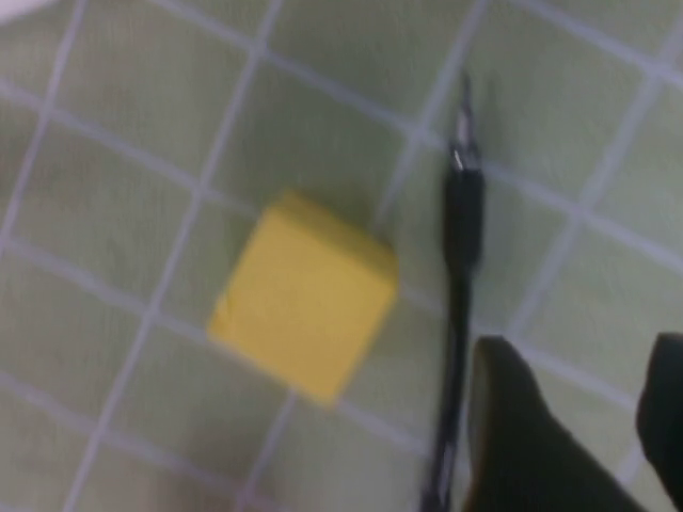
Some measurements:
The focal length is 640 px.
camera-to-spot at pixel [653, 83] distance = 17.8 centimetres
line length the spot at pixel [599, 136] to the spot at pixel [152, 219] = 13.0 centimetres
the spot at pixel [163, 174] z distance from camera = 18.8 centimetres
